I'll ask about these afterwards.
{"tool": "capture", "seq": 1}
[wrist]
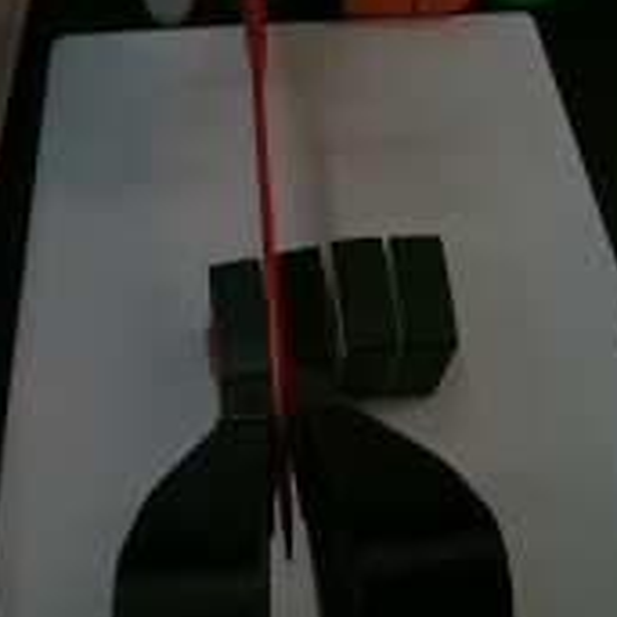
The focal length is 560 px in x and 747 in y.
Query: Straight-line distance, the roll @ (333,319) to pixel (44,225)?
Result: 143 mm
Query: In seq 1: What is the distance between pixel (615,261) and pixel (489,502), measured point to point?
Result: 110 mm
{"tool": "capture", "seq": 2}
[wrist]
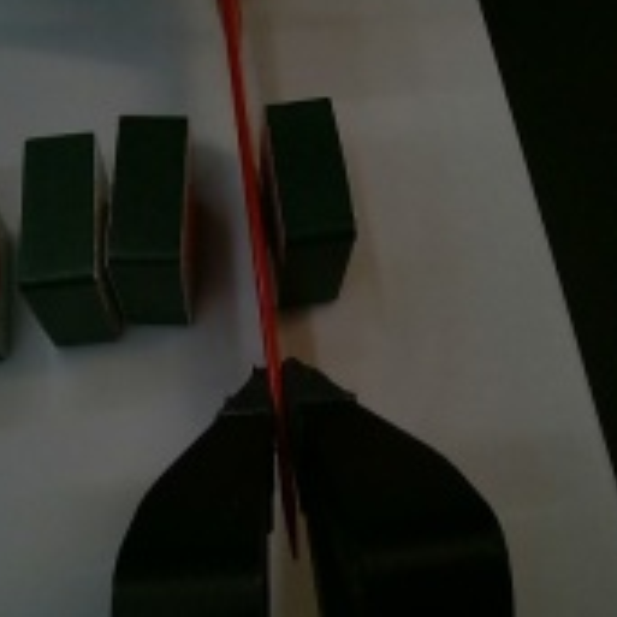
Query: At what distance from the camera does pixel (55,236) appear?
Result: 141 mm
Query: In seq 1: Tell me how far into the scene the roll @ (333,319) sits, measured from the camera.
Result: 198 mm
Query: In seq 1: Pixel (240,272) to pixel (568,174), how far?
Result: 175 mm
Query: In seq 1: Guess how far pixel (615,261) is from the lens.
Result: 261 mm
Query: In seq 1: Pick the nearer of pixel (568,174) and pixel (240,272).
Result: pixel (240,272)
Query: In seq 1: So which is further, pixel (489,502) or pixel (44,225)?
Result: pixel (44,225)
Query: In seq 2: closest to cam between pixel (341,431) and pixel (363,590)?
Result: pixel (363,590)
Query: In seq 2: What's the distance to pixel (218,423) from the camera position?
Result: 106 mm
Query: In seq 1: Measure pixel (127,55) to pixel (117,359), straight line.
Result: 136 mm
